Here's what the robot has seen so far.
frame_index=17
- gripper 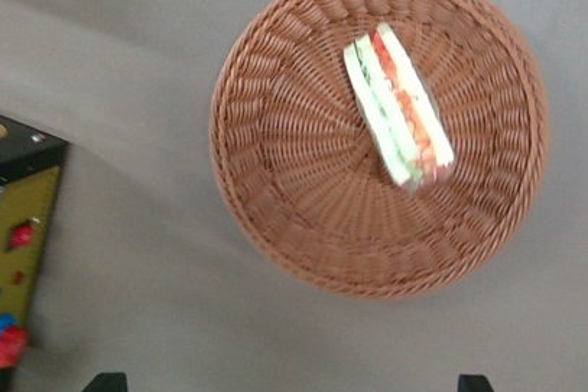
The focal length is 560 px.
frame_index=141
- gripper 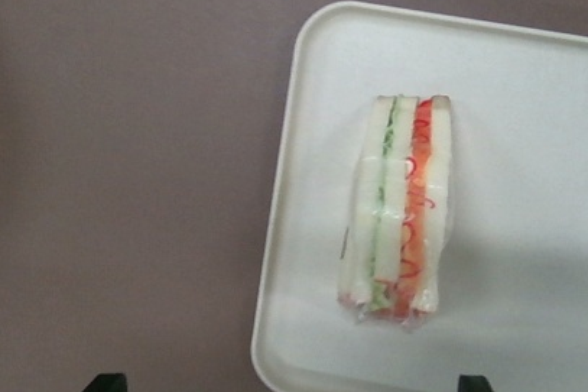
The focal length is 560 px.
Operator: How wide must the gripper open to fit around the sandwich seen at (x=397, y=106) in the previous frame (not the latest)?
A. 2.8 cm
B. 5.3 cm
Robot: B
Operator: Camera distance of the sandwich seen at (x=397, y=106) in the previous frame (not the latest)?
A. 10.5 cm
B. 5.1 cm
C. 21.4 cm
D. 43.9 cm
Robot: D
